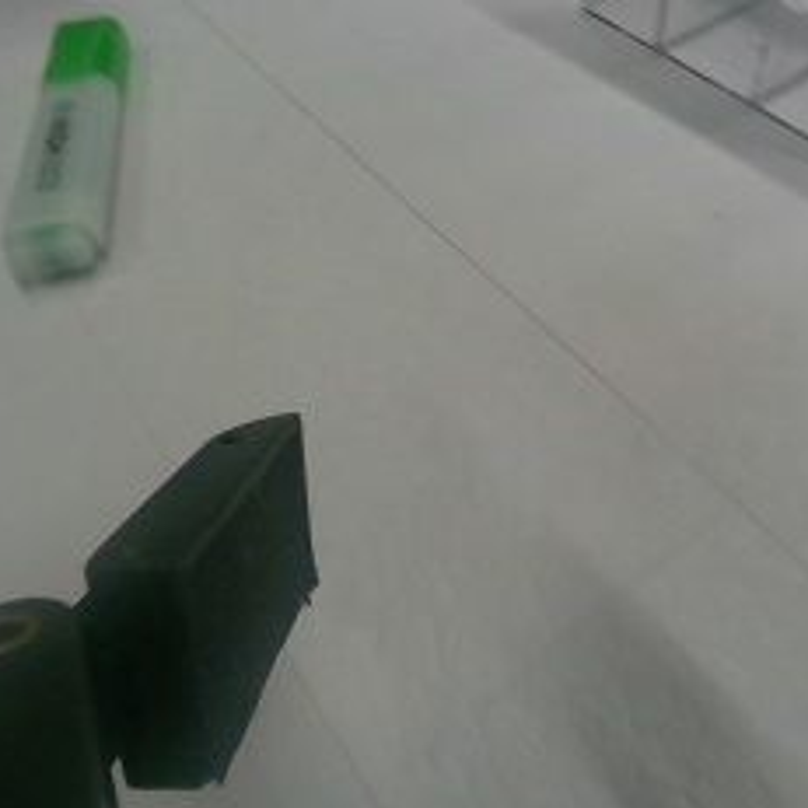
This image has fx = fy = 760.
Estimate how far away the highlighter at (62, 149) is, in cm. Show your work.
Real size ≈ 2.7 cm
Edges: (25, 145), (119, 157)
Apparent size = √((119 - 25)² + (157 - 145)²) = 95 px
Distance from the camera = focal length · real size / apparent size = 760 · 2.7 / 95 = 21.6 cm
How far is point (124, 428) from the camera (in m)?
0.185
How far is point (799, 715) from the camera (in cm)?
14.3
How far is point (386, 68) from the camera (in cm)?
26.6
